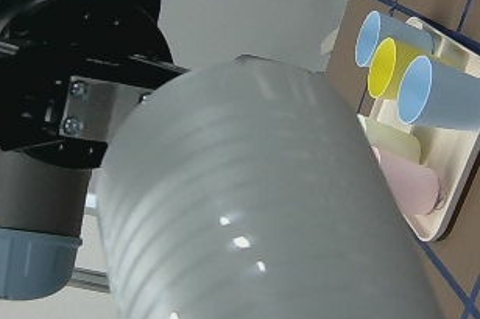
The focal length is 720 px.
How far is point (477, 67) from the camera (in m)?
0.809
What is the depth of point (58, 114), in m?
0.226
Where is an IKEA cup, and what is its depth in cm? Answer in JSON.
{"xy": [440, 95], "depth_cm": 75.9}
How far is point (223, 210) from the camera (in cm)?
14.2
